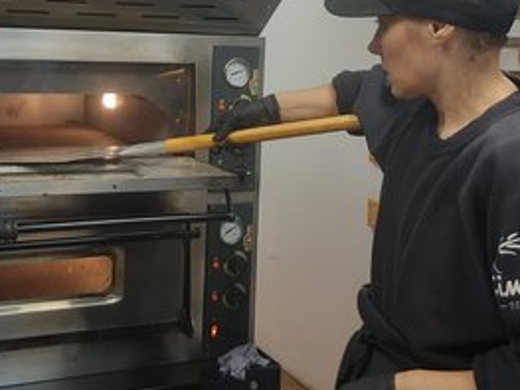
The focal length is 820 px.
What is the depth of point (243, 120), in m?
1.570
